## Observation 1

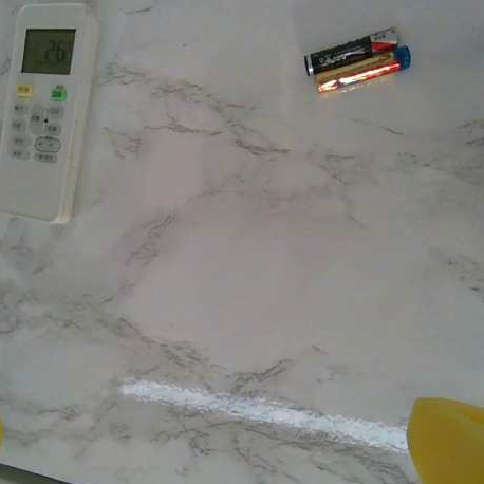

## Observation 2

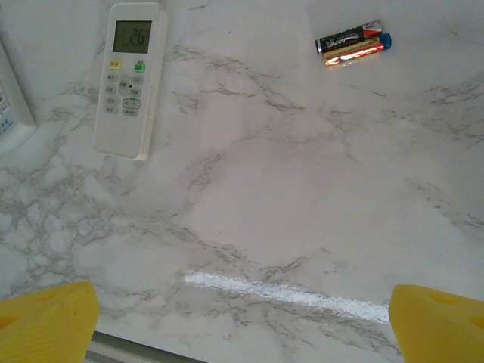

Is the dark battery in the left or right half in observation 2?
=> right
